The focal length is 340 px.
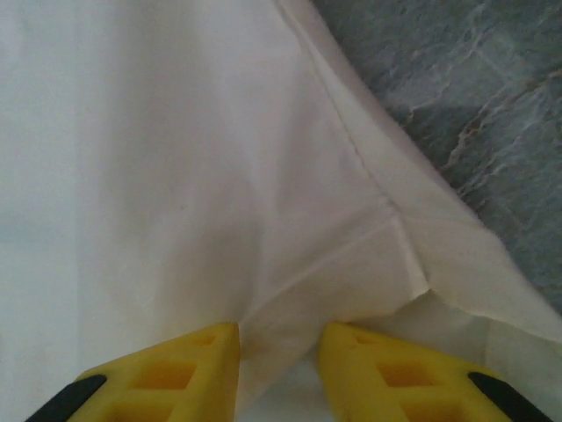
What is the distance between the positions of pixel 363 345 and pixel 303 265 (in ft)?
0.079

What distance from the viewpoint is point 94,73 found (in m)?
0.103

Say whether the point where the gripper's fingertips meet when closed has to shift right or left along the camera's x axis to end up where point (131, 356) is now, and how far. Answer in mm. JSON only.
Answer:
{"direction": "left", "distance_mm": 32}

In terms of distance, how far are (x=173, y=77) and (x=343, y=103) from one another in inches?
1.89

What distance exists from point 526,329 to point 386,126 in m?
0.053

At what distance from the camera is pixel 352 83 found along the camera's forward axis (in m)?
0.078

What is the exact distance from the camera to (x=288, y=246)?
0.089 metres

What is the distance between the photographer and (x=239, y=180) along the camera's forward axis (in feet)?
0.300

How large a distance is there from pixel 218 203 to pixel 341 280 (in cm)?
3.9

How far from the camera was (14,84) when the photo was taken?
0.115m

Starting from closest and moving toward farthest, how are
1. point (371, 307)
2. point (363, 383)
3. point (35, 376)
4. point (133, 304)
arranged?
point (363, 383) → point (371, 307) → point (133, 304) → point (35, 376)

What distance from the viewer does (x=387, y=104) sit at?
0.077 m

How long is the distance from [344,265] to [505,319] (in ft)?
0.119

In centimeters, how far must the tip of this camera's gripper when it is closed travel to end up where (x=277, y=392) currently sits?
1.7

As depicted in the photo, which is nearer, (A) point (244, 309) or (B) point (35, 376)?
(A) point (244, 309)

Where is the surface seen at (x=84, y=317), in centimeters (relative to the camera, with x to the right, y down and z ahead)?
(-7.0, 3.8, 11.9)

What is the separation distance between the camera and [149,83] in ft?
0.318

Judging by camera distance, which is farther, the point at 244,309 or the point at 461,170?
the point at 244,309

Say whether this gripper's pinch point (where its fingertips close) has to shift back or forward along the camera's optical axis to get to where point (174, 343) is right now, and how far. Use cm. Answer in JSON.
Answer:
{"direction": "back", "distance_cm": 1.7}

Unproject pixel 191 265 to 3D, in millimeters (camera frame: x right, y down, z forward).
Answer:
(-27, 17, 101)

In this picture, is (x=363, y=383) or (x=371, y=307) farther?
(x=371, y=307)

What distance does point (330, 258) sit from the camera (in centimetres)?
8.6

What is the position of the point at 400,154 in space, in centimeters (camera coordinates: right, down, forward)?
(2.6, -1.2, 7.7)

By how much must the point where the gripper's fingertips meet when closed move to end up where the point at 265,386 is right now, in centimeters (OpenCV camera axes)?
(-0.6, 1.4, 0.2)

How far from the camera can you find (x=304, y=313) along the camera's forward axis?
0.089 metres

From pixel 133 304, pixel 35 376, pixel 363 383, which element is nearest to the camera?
pixel 363 383

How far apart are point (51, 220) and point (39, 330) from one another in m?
0.045
